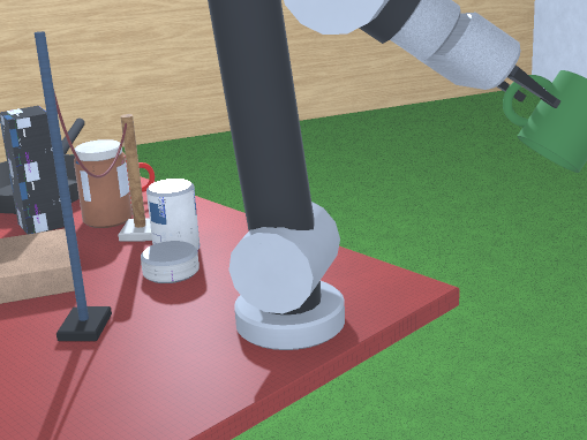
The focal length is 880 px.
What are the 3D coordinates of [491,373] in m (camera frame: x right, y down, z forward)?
(0.525, 0.408, 2.351)

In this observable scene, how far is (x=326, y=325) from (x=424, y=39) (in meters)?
0.388

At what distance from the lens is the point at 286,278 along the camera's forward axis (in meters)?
1.060

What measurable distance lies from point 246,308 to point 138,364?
0.152 meters

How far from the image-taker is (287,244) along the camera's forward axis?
3.420ft

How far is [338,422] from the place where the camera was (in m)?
2.183

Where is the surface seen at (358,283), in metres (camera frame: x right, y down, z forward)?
(0.092, 0.091, 1.253)

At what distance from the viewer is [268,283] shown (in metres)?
1.072

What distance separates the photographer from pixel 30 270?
1258 millimetres

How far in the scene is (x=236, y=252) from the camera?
1070mm

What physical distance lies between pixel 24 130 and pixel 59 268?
29.6 cm

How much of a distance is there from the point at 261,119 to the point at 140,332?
0.341 meters

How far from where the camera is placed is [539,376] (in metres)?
2.330

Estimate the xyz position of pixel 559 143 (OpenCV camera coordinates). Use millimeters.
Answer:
(277, -80, 920)

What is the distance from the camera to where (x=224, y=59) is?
1006 mm

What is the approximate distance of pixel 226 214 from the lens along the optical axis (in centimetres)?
153.0
